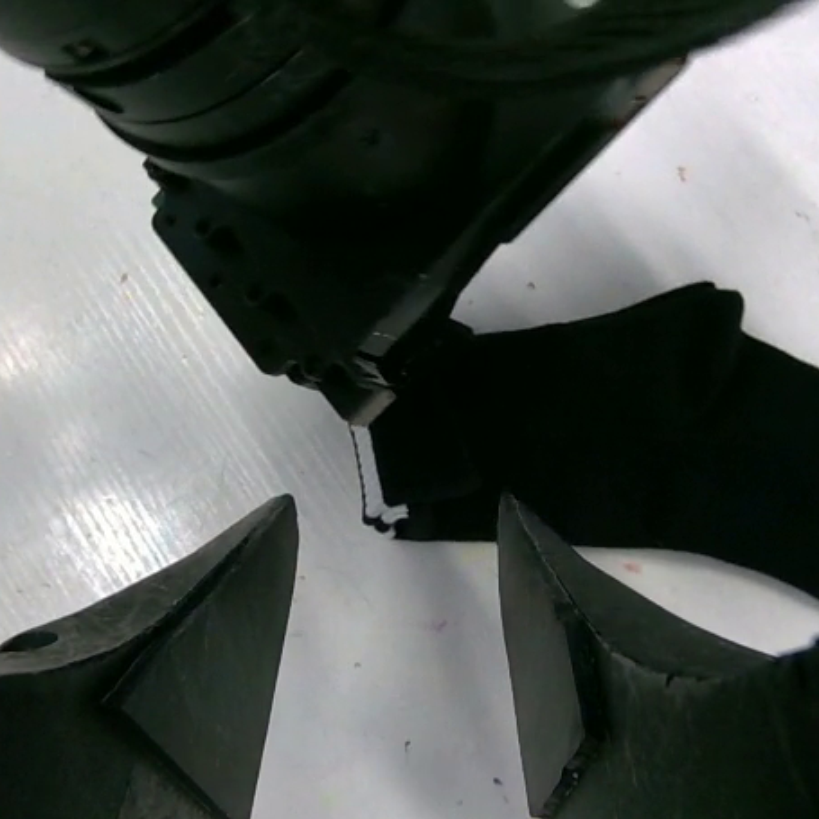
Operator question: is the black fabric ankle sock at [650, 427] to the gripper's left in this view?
No

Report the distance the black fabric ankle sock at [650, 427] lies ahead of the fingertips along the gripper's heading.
Roughly 73 mm

